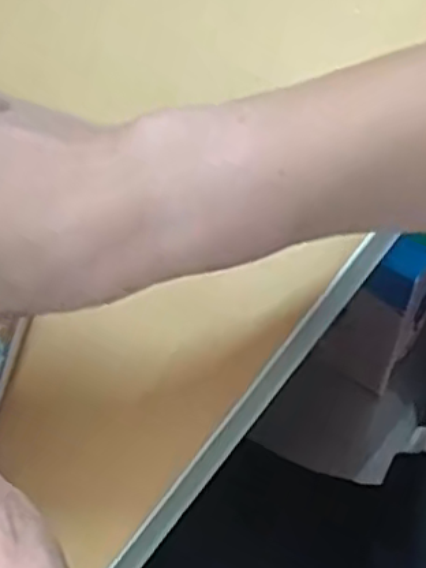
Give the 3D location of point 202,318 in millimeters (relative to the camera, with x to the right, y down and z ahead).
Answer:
(-5, 18, 386)

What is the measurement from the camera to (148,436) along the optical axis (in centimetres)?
37.6

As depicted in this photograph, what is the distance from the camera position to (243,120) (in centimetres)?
28.6

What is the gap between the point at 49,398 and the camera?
371 mm

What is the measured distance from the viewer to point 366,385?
104.1 cm

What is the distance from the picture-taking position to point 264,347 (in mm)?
387

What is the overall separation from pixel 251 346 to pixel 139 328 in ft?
0.183

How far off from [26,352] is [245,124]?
15.8 cm

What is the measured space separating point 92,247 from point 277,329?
13.9cm

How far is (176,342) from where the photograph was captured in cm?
38.4

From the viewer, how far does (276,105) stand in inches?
11.46

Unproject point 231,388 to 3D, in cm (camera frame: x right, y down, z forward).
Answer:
(0.9, 5.3, 38.3)

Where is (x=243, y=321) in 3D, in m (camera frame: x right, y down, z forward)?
(0.016, 0.020, 0.387)

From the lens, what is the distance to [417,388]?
102.5 cm

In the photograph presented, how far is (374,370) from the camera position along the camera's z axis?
1.038m
